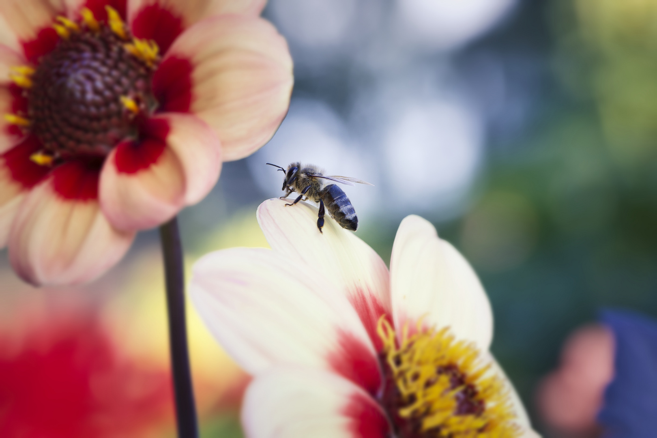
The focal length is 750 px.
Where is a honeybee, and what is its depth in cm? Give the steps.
Pixel: (321, 194)
Endpoints: (267, 163), (357, 217)
Apparent span = sqrt((357 - 267)^2 + (217 - 163)^2) = 105 px
Actual span ≈ 1.4 cm
Distance = focal length * actual span / apparent span = 750 * 1.4 / 105 = 10.0 cm
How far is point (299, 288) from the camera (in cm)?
5.8
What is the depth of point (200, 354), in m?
0.111
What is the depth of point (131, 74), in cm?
6.3
